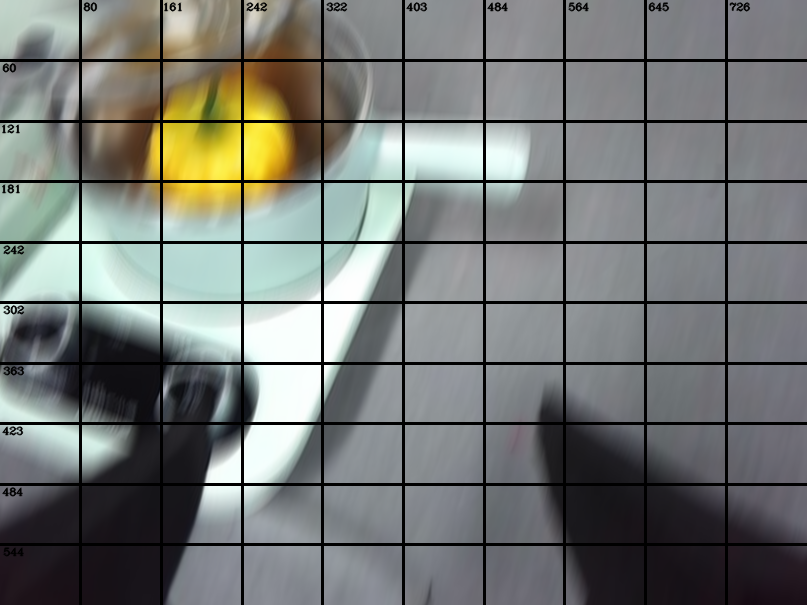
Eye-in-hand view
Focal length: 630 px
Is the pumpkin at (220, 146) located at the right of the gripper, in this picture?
no
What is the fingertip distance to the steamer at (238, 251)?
0.185 m
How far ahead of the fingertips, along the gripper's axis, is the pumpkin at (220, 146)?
0.233 m
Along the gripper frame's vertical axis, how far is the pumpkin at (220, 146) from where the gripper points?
0.012 m up
